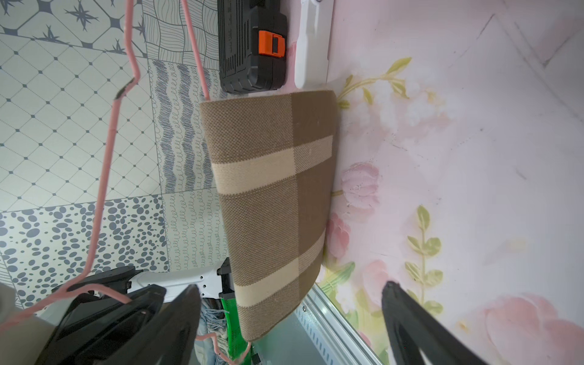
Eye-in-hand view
Is the black case located at (250, 72) still farther away than 50 cm along the line the tool tip is pointing? Write 1 for yes and 0 for no.

0

Looking at the image, how far left or right of the fingertips is the black case located at (250, 72)? Answer in a sentence.

With respect to the gripper tips, the lateral displacement of the black case located at (250, 72) is 8.1 cm left.

